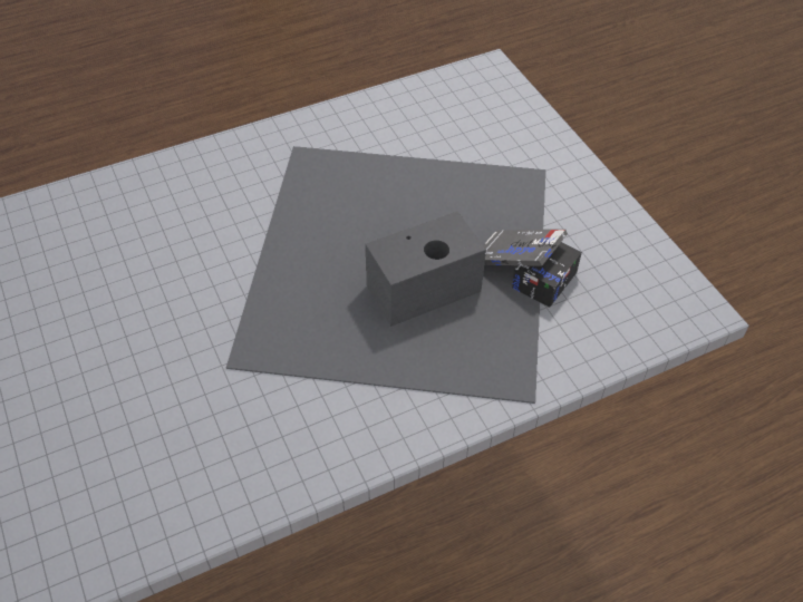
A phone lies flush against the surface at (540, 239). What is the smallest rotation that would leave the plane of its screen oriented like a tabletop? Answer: 33°
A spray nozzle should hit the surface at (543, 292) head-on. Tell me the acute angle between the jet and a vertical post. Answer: 90°
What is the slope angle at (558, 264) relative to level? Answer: 0°
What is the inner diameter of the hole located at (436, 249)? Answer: 3 centimeters
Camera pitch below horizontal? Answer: 51°
